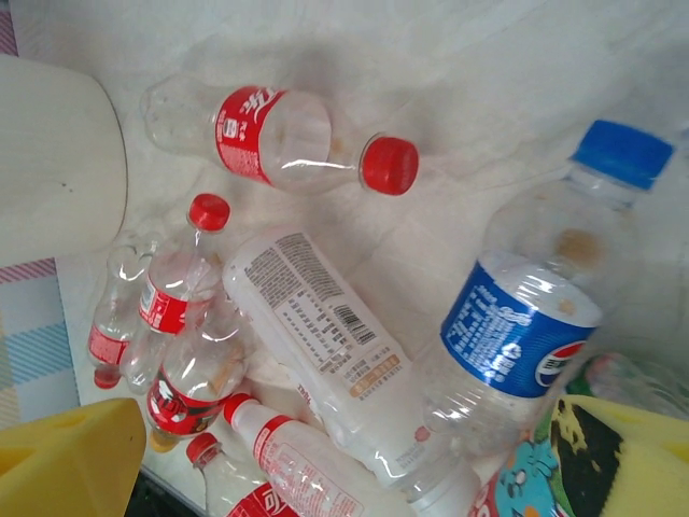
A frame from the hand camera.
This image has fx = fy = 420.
Query: how far is the white-labelled bottle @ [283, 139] from the camera along each axis (x right, y down, z forward)? give three numbers in meters.
Result: (-0.032, -0.069, 0.242)
